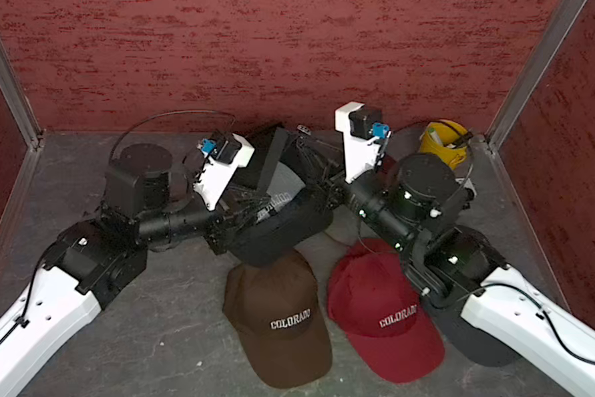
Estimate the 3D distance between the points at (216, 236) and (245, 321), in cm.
32.8
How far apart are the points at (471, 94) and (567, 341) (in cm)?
83.9
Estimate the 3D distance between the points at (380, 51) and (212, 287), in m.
0.62
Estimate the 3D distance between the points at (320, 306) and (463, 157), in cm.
47.8
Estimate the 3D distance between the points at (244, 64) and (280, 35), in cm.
10.7
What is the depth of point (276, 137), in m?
0.64
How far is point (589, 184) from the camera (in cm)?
94.1
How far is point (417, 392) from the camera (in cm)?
84.8
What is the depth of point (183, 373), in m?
0.86
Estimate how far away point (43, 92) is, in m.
1.17
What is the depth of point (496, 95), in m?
1.18
